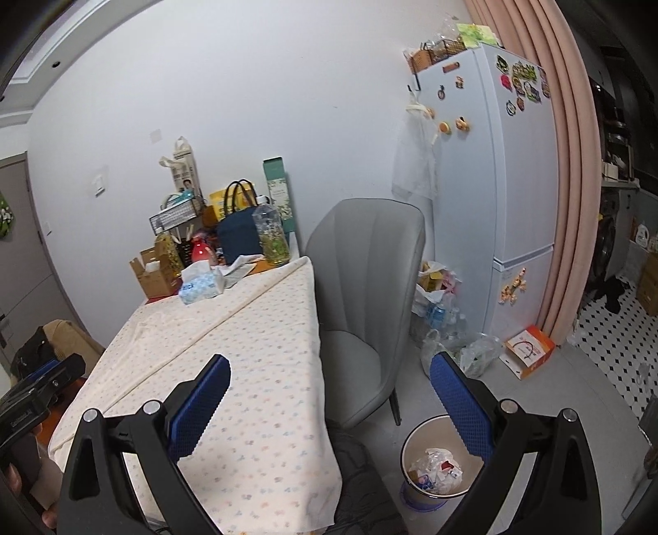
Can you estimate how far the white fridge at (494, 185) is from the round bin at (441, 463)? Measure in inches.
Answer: 39.0 in
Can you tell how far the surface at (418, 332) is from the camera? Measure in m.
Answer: 1.315 m
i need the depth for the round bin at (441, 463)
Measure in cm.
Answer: 60.2 cm
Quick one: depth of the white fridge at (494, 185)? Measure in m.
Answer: 0.748 m
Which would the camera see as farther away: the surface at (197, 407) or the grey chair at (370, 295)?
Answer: The grey chair at (370, 295)
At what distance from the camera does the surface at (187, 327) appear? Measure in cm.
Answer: 59.5 cm
